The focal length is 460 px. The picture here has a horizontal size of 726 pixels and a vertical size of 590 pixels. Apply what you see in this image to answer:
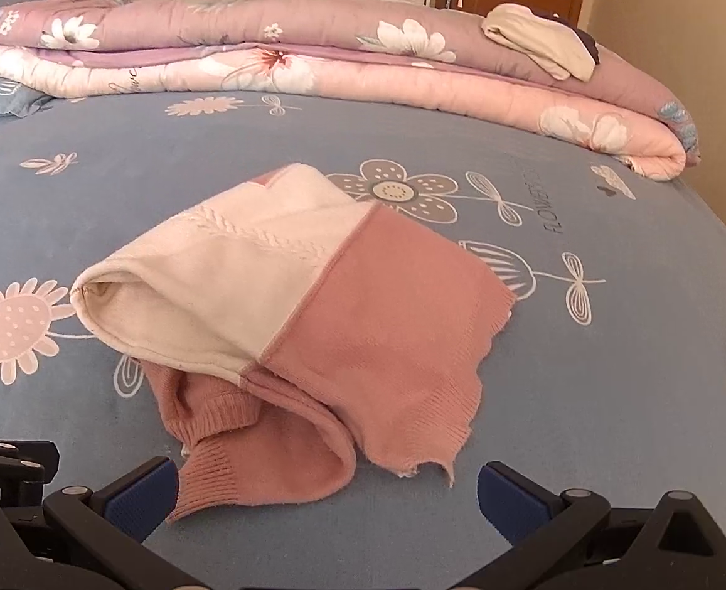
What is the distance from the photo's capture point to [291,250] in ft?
1.144

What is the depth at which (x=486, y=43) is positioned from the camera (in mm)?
810

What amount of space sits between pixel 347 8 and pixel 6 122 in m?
0.798

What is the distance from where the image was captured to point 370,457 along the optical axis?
0.292m

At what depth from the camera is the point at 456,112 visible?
89.2 cm

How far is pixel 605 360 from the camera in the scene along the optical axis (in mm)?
413

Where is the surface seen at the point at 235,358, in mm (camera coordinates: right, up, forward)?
(-79, -39, 283)

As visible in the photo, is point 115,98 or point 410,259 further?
point 115,98

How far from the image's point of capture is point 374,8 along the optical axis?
32.31 inches

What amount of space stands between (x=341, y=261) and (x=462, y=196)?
324 millimetres

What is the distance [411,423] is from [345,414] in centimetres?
5.6

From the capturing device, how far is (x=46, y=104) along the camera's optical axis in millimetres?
878

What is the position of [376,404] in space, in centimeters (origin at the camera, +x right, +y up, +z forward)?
(0.9, -7.1, 30.2)

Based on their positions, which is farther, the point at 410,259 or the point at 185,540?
the point at 410,259

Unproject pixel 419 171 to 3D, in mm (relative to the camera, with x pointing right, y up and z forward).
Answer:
(83, 181, 664)

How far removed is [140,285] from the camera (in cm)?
32.8

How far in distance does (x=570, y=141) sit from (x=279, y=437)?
0.879 m

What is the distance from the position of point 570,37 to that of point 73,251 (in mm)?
940

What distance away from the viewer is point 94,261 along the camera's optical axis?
0.441 m

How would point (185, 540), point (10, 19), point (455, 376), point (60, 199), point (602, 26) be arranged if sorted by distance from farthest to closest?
point (602, 26) → point (10, 19) → point (60, 199) → point (455, 376) → point (185, 540)

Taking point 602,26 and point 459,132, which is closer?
point 459,132

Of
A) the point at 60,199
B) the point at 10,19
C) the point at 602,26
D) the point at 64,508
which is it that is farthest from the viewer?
the point at 602,26

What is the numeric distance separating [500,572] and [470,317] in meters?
0.338
